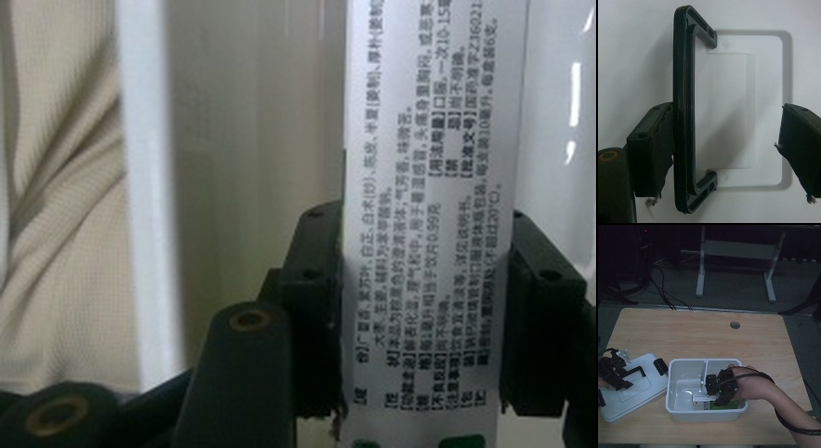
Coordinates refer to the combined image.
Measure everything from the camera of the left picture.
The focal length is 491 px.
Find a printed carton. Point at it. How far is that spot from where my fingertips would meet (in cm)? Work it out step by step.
Where the fingertips would meet: pixel (400, 249), depth: about 11.2 cm
Printed carton: pixel (432, 163), depth: about 8.2 cm
Ahead = object depth - fingertip depth = 8.2 - 11.2 = -3.0 cm
Right of the fingertips: about 0.3 cm
Down from the fingertips: about -1.6 cm
Distance = sqrt(ahead^2 + right^2 + down^2) = sqrt((-3.0)^2 + 0.3^2 + (-1.6)^2) = 3.4 cm
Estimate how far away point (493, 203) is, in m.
0.083
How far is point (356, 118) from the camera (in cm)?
8.1
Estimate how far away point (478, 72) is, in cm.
8.0
